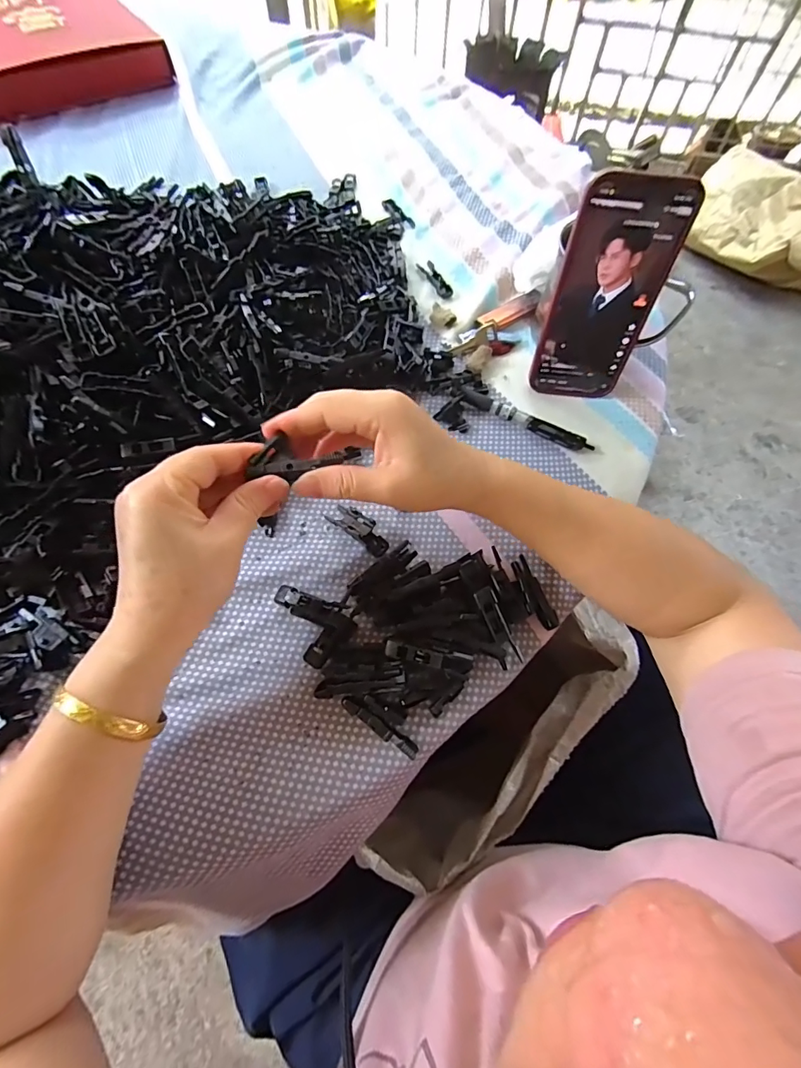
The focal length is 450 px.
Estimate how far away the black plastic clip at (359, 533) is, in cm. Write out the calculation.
Opposite edges: (337, 509), (388, 550)
Actual span across the view ≈ 4.9 cm
Apparent span = √((388 − 337)² + (550 − 509)²) = 65 px
Depth = focal length × actual span ÷ apparent span = 450 × 4.9 ÷ 65 = 33.9 cm
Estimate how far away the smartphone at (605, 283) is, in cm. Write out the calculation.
Opposite edges: (635, 170), (601, 398)
Actual span across the view ≈ 17.6 cm
Apparent span = √((635 − 601)² + (398 − 170)²) = 231 px
Depth = focal length × actual span ÷ apparent span = 450 × 17.6 ÷ 231 = 34.3 cm
